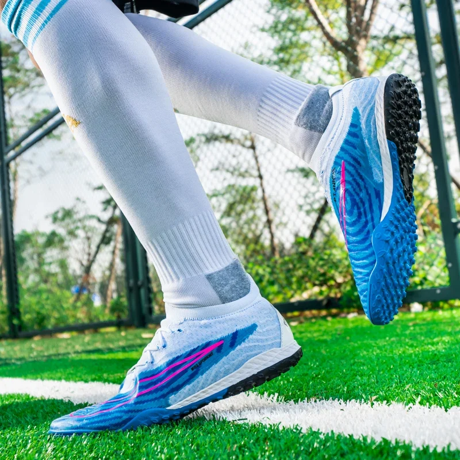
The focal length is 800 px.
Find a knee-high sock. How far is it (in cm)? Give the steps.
Position in the image: (236, 88)
Edge pixels: (129, 17), (322, 133)
Span in the image = √((322 - 129)² + (133 - 17)²) = 225 px
True span ≈ 26.9 cm
Distance = focal length · true span / span in the image = 800 · 26.9 / 225 = 95.6 cm
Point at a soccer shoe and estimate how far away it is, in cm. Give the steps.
Position in the image: (195, 365)
Edge pixels: (50, 433), (285, 321)
Span in the image = √((285 - 50)² + (433 - 321)²) = 260 px
True span ≈ 27.6 cm
Distance = focal length · true span / span in the image = 800 · 27.6 / 260 = 84.9 cm
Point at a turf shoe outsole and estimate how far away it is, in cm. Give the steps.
Position in the image: (401, 203)
Edge pixels: (387, 322), (406, 77)
Span in the image = √((406 - 387)² + (322 - 77)²) = 246 px
True span ≈ 25.9 cm
Distance = focal length · true span / span in the image = 800 · 25.9 / 246 = 84.2 cm
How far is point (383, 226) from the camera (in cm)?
82.6
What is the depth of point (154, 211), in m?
0.841
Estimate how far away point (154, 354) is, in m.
0.873
